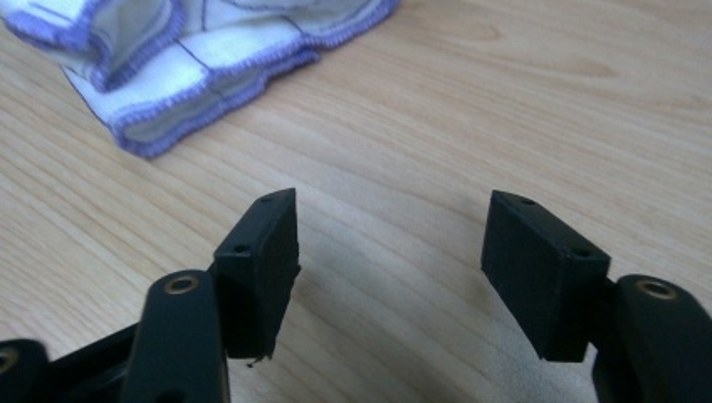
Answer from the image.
The cloth near (193, 49) or pixel (533, 272), farther from camera?
[A] the cloth near (193, 49)
[B] pixel (533, 272)
A

Pixel (627, 168) or pixel (111, 326), farther from camera?
[A] pixel (627, 168)
[B] pixel (111, 326)
A

Pixel (492, 365) or pixel (262, 54), farther from camera?
[A] pixel (262, 54)
[B] pixel (492, 365)
A

I'd like the distance from the camera to pixel (113, 183).
[A] 13.2 centimeters
[B] 7.2 centimeters
A

How far does the camera sit from pixel (81, 153)?
[A] 24.4 centimeters
[B] 8.0 centimeters
[C] 13.9 centimeters
C

What is the Euclidean distance between the cloth near (193, 49) and pixel (113, 183)?
[A] 2.9 centimeters
[B] 6.3 centimeters
B

How long would a straight line from pixel (262, 54) to pixel (492, 365) be?
[A] 23.6 centimeters
[B] 4.7 centimeters
[C] 8.1 centimeters
[D] 13.8 centimeters
D

